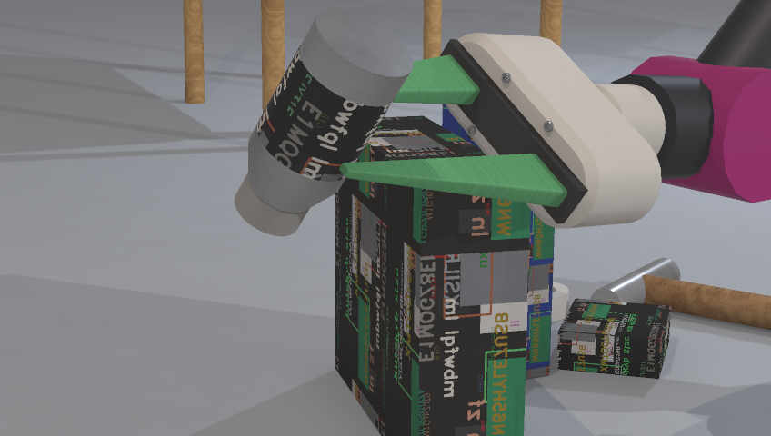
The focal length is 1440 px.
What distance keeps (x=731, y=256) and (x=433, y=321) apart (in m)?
0.585

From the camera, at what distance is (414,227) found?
0.772m

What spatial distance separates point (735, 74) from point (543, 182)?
0.173 meters

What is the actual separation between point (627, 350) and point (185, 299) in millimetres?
368

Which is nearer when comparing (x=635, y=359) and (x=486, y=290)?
(x=486, y=290)

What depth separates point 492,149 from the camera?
68.0cm

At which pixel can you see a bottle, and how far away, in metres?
(320, 118), 0.559 metres

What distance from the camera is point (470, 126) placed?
68.8 cm

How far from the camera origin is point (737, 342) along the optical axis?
104.9 centimetres

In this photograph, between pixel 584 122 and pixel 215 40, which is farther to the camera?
pixel 215 40

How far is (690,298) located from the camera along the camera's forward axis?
43.22 inches

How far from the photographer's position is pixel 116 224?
1385mm

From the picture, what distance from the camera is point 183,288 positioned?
1.176 m

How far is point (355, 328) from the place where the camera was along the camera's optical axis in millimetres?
922

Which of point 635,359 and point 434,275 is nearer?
point 434,275

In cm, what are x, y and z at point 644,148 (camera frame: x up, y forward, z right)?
(3.3, 67.3, 12.1)

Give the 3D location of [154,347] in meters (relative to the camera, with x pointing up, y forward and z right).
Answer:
(-0.093, 1.030, -0.166)

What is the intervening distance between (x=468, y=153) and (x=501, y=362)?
125mm
